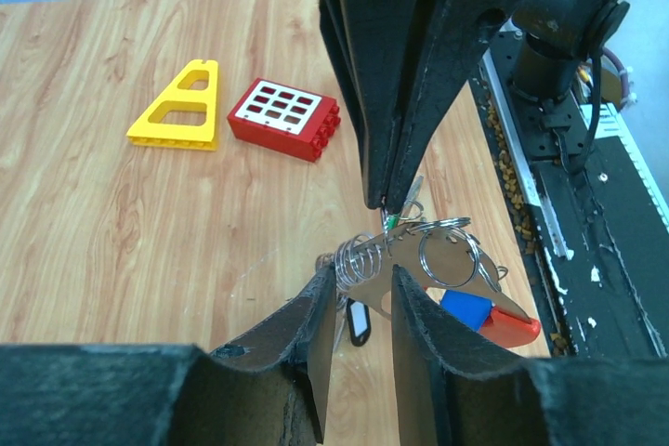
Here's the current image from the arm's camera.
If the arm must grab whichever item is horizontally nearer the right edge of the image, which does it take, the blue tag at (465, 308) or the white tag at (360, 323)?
the blue tag
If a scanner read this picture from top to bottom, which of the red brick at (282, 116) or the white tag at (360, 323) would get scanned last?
the white tag
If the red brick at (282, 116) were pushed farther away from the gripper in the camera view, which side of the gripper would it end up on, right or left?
left
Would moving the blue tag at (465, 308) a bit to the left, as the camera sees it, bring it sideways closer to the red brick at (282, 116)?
yes
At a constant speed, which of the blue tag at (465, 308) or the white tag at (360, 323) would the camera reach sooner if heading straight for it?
the blue tag
